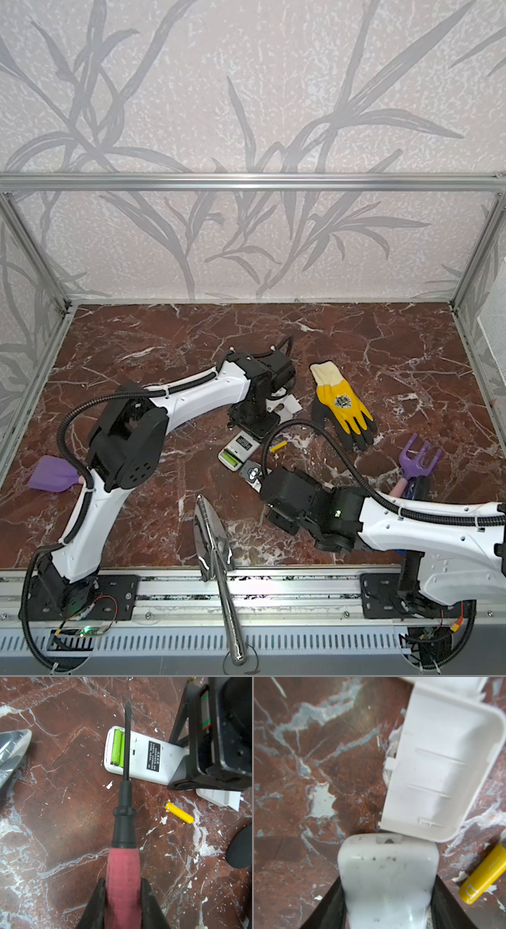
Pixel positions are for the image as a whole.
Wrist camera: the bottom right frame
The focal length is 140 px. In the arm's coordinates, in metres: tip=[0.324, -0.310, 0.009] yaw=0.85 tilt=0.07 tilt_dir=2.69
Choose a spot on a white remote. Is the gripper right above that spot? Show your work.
White remote: pixel (386, 884)
Going straight down, the gripper lands at: (390, 884)
Error right in the image ≈ -0.002 m
Error up in the image ≈ 0.017 m
Image right, in the arm's axes = (cos(yaw), sin(yaw)) = (cos(0.85), sin(0.85)) = (0.660, 0.751)
Image up, in the arm's axes = (-sin(yaw), cos(yaw)) = (-0.751, 0.660)
Move = error right · image right + error up · image up = -0.002 · (0.660, 0.751) + 0.017 · (-0.751, 0.660) = (-0.014, 0.010) m
Goal = tip + move = (0.324, -0.310) + (-0.014, 0.010) = (0.310, -0.300) m
Distance to move = √((-0.014)² + 0.010²) = 0.017 m
Lined up (within 0.02 m)? 0.017 < 0.02, so yes
